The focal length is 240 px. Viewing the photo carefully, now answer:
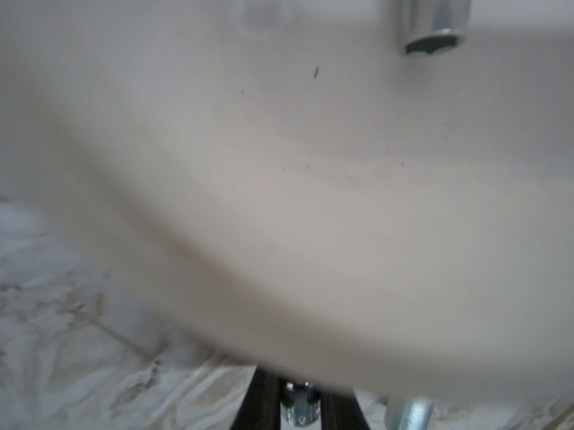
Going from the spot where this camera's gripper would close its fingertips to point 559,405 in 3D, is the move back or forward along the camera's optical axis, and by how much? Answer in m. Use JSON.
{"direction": "forward", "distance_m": 0.020}

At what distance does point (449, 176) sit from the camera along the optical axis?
8.0 centimetres

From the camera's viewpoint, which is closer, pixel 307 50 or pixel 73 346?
pixel 307 50

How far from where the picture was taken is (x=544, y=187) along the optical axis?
0.082m

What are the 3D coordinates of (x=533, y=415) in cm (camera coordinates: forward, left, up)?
(11.4, -12.8, -9.7)

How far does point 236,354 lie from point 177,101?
87mm

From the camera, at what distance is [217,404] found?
101mm

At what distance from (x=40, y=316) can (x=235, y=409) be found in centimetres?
7.9

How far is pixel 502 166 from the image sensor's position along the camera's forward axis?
0.079m

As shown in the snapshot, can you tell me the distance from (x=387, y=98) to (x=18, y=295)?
135 millimetres

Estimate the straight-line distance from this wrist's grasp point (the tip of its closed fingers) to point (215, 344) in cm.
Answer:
3.4

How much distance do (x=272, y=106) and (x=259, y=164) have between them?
16 mm

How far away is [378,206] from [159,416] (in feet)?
0.390

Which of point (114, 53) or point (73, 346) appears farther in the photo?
point (73, 346)

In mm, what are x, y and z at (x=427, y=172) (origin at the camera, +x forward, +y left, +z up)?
(79, -47, 13)

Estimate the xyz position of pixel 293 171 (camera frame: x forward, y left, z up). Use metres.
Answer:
(0.078, -0.002, 0.013)

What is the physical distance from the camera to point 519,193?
0.082m

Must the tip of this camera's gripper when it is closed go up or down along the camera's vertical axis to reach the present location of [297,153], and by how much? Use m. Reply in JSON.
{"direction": "up", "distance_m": 0.072}

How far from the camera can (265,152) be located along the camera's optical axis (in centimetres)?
7.7

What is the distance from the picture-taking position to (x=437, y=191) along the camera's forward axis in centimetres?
8.2

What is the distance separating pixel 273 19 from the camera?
68 mm

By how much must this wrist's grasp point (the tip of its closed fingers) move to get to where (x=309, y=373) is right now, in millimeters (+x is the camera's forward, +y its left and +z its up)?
(2, -4, -6)

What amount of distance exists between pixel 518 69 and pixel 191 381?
0.507ft

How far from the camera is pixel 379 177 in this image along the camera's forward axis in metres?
0.079
